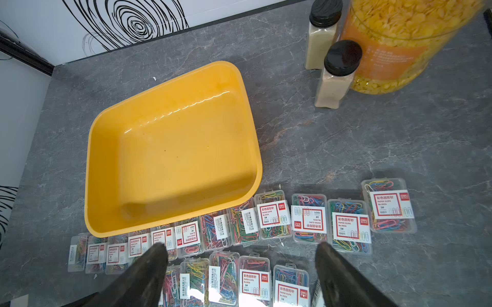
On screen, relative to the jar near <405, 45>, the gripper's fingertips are lower.
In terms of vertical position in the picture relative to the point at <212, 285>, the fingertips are further up.
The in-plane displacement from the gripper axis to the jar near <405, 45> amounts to 192 millimeters to the right and 103 millimeters up.
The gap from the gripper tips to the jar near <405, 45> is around 278 millimeters.
